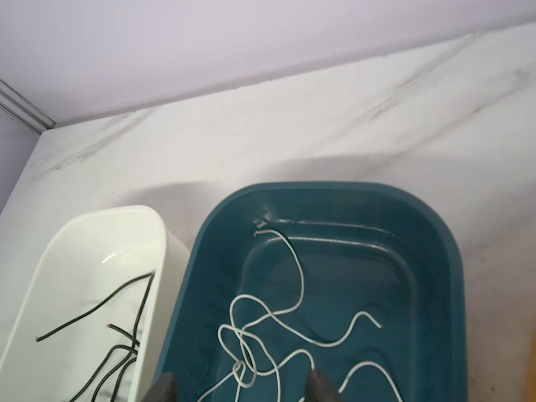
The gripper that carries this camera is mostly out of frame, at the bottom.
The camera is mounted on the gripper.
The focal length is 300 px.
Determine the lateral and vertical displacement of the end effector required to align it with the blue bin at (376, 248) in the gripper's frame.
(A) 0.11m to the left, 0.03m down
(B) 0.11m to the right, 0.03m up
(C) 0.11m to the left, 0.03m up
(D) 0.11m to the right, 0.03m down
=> D
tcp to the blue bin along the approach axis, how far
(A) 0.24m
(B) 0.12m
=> B
